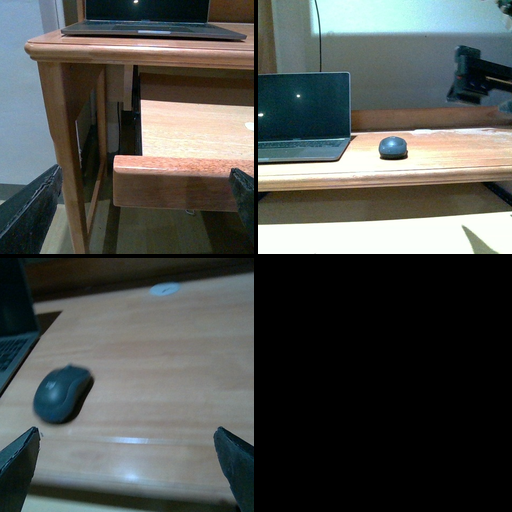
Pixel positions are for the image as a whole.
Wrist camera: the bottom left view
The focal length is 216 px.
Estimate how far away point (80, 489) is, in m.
0.219
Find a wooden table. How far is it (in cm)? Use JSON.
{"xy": [178, 363], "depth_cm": 32.1}
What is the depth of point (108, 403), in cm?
28.8
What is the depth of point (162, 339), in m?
0.374
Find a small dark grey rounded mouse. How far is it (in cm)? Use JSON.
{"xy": [61, 395], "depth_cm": 25.6}
